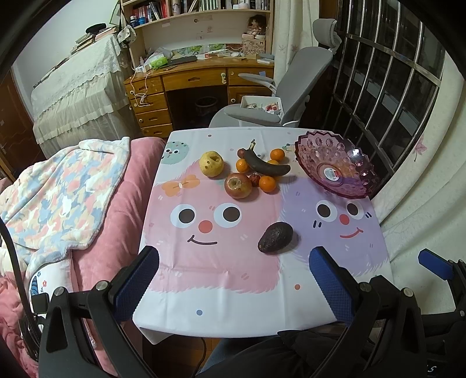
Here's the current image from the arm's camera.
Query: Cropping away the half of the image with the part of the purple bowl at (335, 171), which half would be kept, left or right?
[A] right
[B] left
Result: B
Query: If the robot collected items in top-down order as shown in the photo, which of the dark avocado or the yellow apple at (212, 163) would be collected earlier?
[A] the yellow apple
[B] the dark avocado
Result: A
